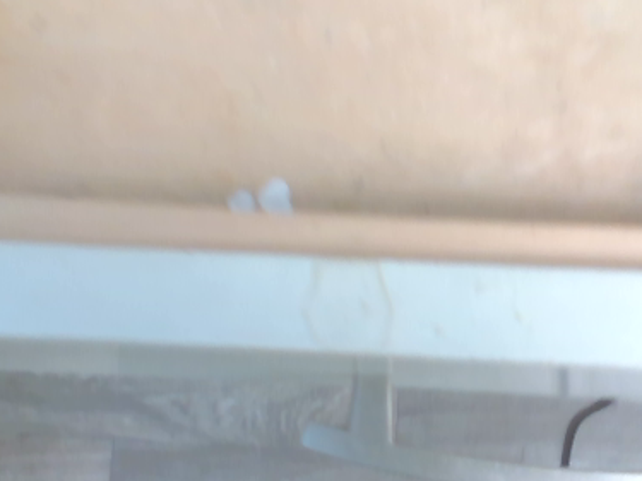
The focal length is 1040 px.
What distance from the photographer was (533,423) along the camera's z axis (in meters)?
1.01

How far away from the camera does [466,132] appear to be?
0.32 meters

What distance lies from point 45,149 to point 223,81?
0.190ft

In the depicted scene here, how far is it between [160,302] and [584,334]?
0.271ft

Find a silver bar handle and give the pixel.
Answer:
(564,476)

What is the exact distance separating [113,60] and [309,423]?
73.2cm

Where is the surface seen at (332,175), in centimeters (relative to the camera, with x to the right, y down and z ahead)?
(0.4, -2.0, 31.7)

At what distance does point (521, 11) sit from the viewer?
0.33 meters

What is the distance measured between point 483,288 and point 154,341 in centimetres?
6.5

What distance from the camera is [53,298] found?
20.1 centimetres

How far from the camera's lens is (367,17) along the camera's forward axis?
0.33 metres

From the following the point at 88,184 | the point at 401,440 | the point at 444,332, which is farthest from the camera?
the point at 401,440

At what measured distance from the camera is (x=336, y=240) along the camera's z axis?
0.708 ft

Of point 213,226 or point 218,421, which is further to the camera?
point 218,421

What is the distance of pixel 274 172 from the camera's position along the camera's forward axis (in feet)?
1.04

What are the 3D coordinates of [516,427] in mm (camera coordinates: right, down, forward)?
(190, 182, 1011)

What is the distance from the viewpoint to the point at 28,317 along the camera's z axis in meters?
0.20

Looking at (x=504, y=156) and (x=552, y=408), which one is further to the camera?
(x=552, y=408)
